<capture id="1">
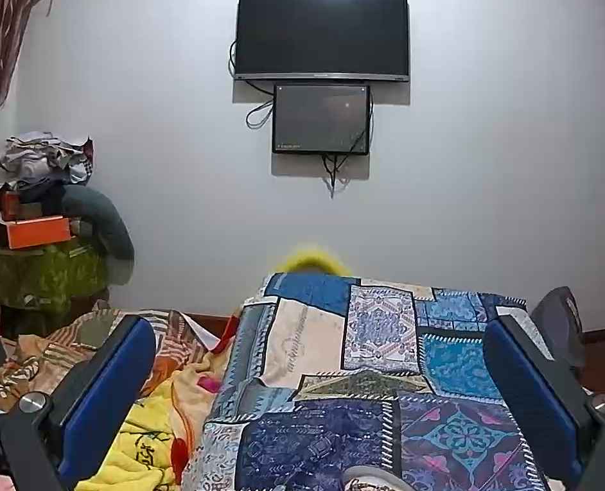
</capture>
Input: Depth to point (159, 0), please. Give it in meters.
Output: 1.54 meters.
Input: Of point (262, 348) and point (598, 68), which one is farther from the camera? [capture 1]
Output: Point (598, 68).
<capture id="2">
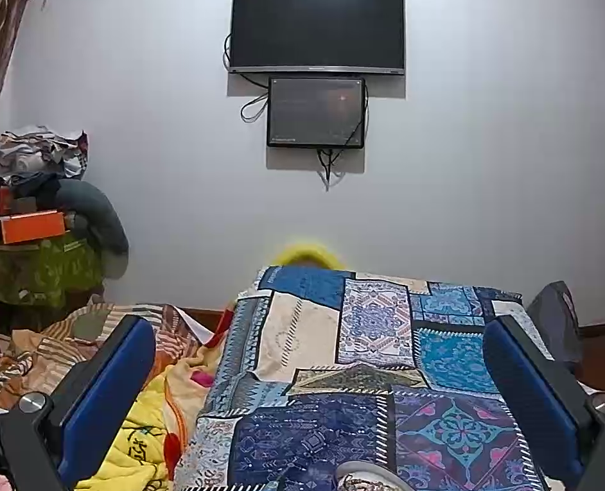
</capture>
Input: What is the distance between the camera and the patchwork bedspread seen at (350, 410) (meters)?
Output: 0.52 meters.
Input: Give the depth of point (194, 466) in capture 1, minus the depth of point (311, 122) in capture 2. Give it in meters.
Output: -1.05 meters.
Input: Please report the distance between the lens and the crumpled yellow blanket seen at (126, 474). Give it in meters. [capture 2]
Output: 0.46 meters.
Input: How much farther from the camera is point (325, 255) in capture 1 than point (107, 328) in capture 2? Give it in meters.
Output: 0.64 meters.
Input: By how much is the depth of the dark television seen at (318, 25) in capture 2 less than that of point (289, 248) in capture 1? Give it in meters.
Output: 0.31 meters.
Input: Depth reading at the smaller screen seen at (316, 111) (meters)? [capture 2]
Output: 1.52 meters.
